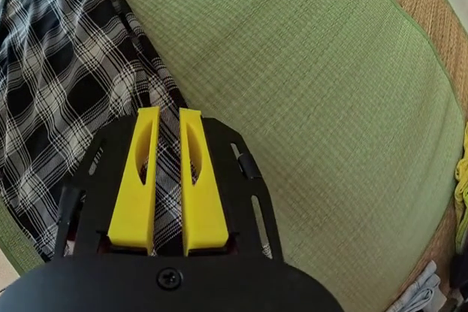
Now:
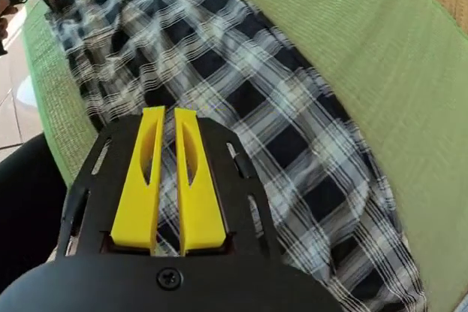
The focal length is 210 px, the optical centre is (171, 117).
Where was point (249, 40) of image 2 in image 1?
[105, 29]
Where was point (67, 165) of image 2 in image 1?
out of view
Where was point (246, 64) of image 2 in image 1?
[96, 55]
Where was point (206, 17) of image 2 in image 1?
[75, 5]
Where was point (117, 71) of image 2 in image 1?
out of view
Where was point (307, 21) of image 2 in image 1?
[177, 0]
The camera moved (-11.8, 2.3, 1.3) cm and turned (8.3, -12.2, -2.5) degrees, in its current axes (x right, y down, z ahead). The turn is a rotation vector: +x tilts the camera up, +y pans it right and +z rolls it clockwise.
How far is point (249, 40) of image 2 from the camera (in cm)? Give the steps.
Match in image 1: (105, 29)
Lens distortion: too large to triangulate
Estimated depth ≈ 23.8 cm
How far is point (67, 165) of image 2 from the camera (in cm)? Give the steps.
Match in image 1: out of view, so can't triangulate
Estimated depth ≈ 25.6 cm
